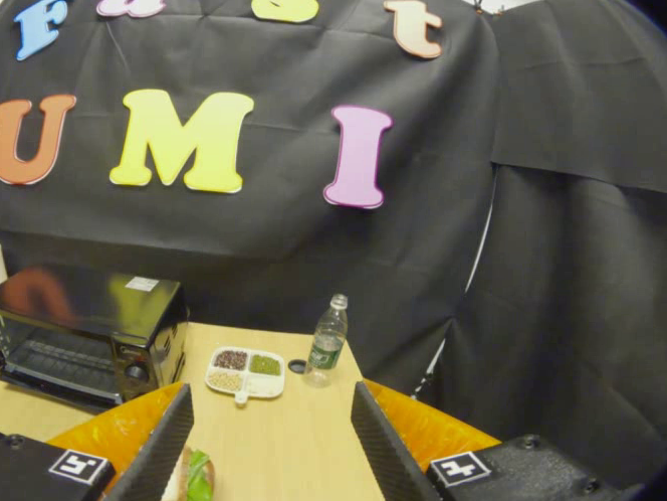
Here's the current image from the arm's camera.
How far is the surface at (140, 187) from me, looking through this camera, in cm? Around 66.4 centimeters.
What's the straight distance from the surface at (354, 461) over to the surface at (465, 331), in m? Around 0.598 meters.
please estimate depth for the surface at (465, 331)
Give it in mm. Around 877 millimeters.
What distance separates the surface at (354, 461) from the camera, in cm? Around 40.5 centimeters.
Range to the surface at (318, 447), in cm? Around 42.6 centimeters.
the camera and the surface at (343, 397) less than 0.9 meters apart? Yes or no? Yes.
